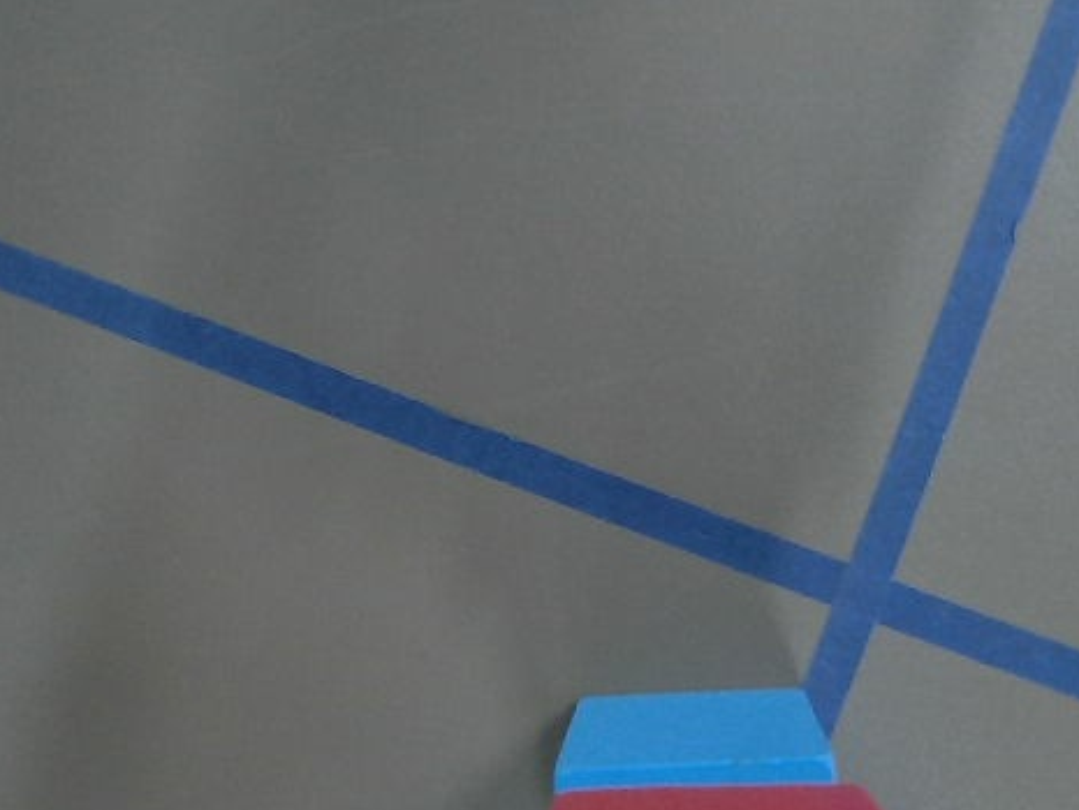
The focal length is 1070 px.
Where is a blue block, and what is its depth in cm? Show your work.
Position in the image: (721, 737)
Opposite edges: (564, 744), (826, 734)
Apparent size = sqrt((826 - 564)^2 + (744 - 734)^2) = 262 px
Physical size: about 4.9 cm
Depth = focal length * physical size / apparent size = 1070 * 4.9 / 262 = 20.0 cm
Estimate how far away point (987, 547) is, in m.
0.231
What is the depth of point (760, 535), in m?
0.232
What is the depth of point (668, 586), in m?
0.233
